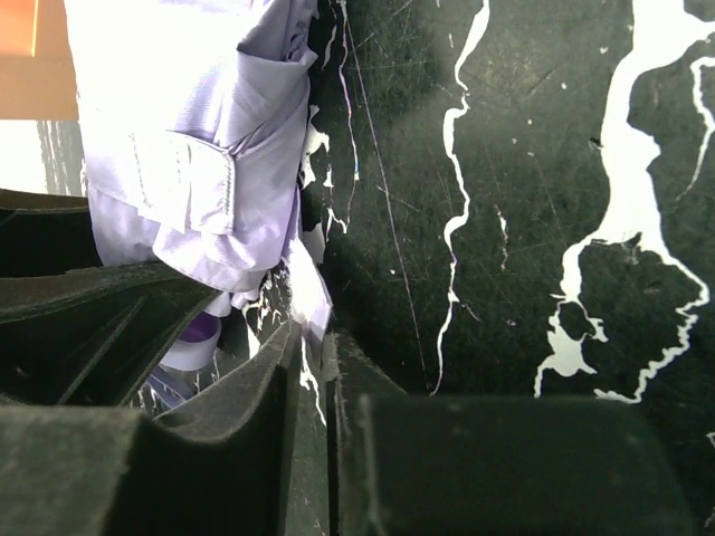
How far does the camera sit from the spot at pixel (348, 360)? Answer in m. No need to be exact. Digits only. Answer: 0.11
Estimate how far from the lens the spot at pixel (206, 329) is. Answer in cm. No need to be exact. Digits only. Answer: 21
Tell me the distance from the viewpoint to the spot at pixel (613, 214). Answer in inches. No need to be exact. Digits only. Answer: 3
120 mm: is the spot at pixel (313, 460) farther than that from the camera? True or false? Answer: True
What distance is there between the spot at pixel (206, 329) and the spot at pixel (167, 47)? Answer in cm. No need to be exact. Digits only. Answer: 13
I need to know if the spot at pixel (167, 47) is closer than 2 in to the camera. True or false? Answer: False
